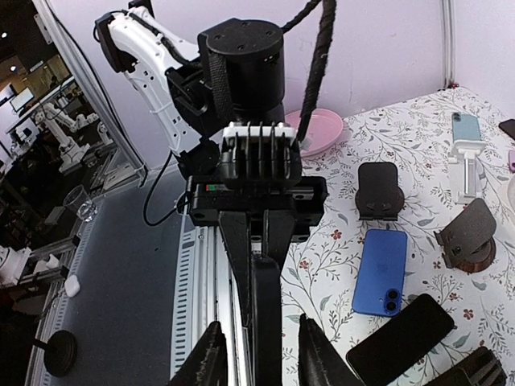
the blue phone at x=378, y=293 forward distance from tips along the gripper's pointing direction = 0.189 meters
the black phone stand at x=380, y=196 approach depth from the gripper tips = 0.322 meters
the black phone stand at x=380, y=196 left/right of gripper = right
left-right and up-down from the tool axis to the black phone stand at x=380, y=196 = 0.204 meters to the right and 0.104 meters down
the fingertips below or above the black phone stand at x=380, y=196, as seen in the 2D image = below
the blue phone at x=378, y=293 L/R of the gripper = right
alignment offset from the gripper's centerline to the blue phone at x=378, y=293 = 0.171 meters to the right and 0.193 meters down
